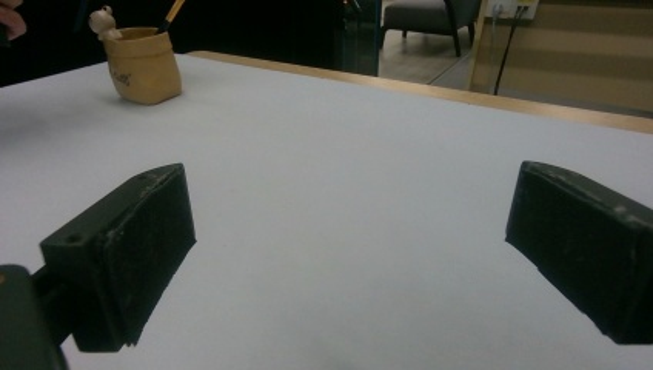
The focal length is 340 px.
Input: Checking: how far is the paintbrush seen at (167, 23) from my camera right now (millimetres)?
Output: 400
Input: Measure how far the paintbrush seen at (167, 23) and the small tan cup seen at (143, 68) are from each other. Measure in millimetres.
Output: 62
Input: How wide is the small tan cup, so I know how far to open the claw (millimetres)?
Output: 75
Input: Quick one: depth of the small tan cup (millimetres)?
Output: 390
